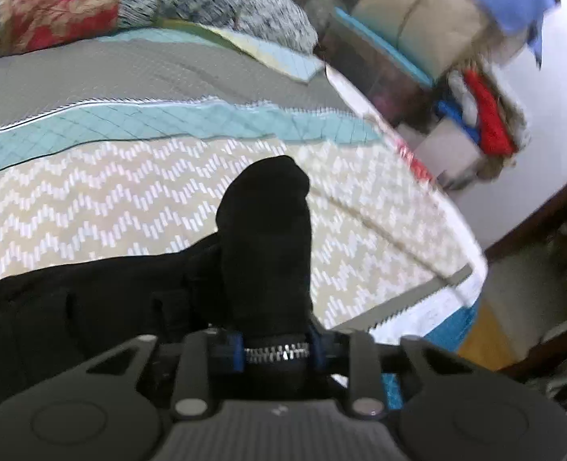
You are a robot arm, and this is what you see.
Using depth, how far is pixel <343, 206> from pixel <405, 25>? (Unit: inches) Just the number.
21.2

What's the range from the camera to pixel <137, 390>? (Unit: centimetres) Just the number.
6.2

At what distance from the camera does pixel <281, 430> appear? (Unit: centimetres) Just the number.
5.0

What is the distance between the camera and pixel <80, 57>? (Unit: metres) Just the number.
0.346

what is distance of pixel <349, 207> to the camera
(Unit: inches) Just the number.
14.6

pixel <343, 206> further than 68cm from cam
Nope

